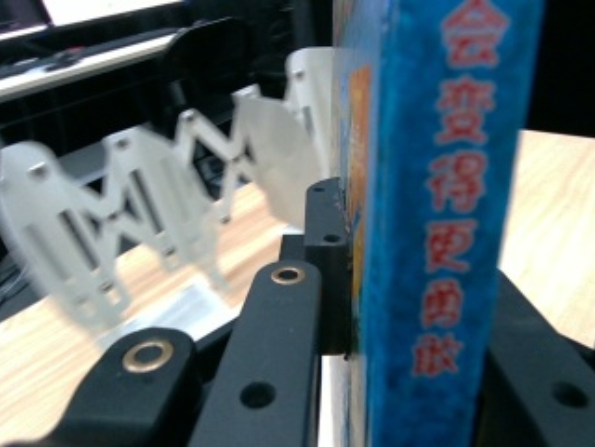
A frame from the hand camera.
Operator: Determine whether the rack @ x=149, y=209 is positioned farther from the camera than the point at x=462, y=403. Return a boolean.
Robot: true
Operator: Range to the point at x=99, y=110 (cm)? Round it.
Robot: 186cm
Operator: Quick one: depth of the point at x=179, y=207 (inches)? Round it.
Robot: 14in
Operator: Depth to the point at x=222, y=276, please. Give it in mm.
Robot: 386mm
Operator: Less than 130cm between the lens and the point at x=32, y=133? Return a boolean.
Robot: false
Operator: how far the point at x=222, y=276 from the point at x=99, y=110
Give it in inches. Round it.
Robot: 70in
